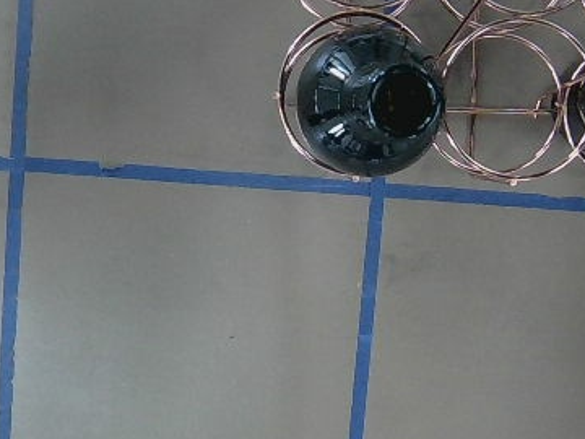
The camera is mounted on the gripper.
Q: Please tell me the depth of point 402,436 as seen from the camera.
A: 528 mm
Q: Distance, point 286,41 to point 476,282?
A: 211 mm
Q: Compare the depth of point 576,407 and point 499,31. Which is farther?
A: Point 576,407
